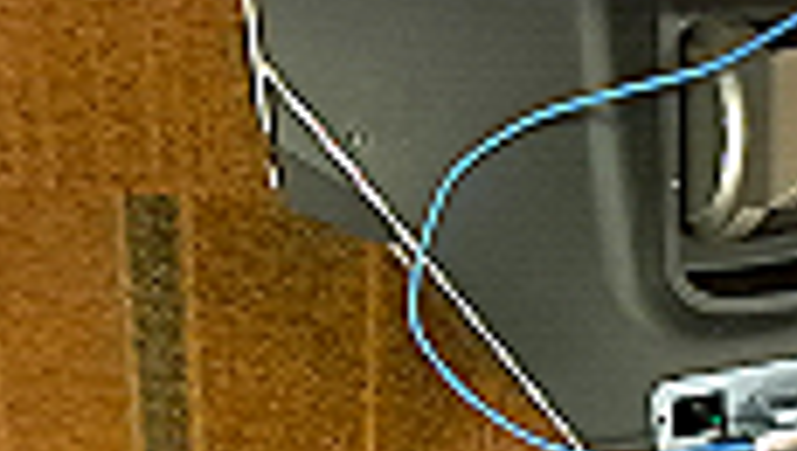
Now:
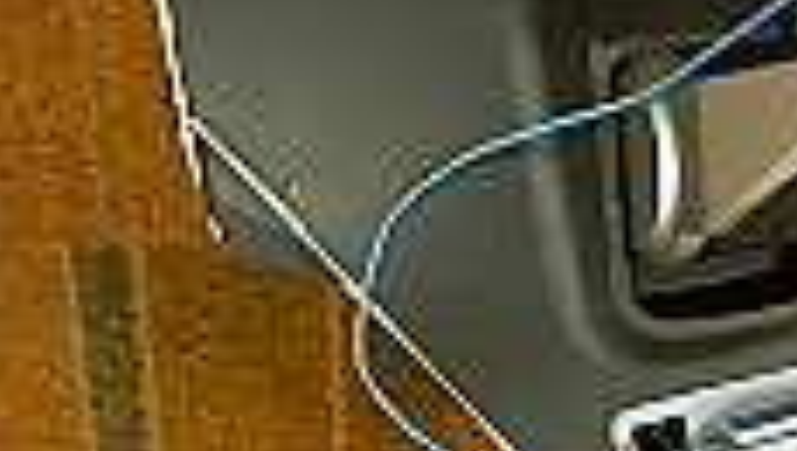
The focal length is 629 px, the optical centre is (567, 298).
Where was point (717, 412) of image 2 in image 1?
[758, 391]
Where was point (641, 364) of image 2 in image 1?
[686, 338]
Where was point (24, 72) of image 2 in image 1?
[87, 18]
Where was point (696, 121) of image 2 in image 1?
[769, 93]
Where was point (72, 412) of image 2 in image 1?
[117, 354]
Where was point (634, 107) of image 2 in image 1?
[700, 79]
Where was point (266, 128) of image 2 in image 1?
[336, 80]
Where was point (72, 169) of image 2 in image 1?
[129, 115]
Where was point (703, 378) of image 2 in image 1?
[746, 356]
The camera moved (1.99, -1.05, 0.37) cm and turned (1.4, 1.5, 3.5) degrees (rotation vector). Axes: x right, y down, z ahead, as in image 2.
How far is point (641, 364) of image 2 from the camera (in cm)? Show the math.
Match in image 1: (686, 338)
Lens distortion: small
Corrected for the turn = (686, 338) rotated by (-1.4, -1.5, -3.5) degrees = (672, 346)
Shift in x = 672 - 641 = 31 px
Pixels from centre = 672 - 567 = 105 px
Depth = (focal length * move right - pixels from centre * move ahead) / shift = (629 * 1.99 - 105 * 0.37) / 31 = (1251.71 - 38.85) / 31 = 1212.86 / 31 = 39.1 cm
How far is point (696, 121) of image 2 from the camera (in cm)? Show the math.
Match in image 1: (769, 93)
Lens distortion: small
Corrected for the turn = (769, 93) rotated by (-1.4, -1.5, -3.5) degrees = (737, 100)
Shift in x = 737 - 696 = 41 px
Pixels from centre = 737 - 567 = 170 px
Depth = (focal length * move right - pixels from centre * move ahead) / shift = (629 * 1.99 - 170 * 0.37) / 41 = (1251.71 - 62.9) / 41 = 1188.81 / 41 = 29.0 cm
